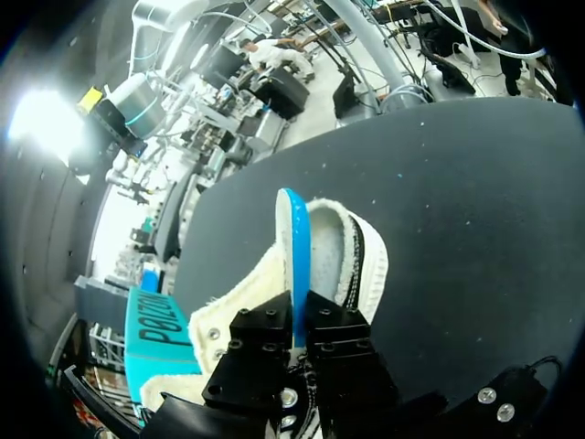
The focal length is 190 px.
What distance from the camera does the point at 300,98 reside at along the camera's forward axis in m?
1.862

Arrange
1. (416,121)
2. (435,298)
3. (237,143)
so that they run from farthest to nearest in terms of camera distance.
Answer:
(237,143) → (416,121) → (435,298)

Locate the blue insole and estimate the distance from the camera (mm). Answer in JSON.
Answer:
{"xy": [297, 251], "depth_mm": 108}

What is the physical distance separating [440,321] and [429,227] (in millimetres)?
71

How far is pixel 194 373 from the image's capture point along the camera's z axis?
0.690 feet

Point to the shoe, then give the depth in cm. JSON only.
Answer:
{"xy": [352, 261], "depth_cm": 11.4}

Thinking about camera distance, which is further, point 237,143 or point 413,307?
point 237,143

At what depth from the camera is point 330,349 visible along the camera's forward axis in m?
0.067

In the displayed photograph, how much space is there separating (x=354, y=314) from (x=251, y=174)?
337mm

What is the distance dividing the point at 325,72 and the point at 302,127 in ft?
3.608

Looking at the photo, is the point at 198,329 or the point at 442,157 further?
the point at 442,157

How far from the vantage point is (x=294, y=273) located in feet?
0.350

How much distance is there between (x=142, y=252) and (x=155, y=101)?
14.823 feet

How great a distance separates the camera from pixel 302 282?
10.5 cm

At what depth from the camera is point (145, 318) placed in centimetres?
27.1

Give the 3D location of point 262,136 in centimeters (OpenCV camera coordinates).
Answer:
(-35.1, -87.5, 175.9)

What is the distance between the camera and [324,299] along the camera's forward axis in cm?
9.9

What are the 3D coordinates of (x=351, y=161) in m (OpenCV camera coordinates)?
(0.059, -0.070, 0.199)

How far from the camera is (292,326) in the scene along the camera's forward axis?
92mm
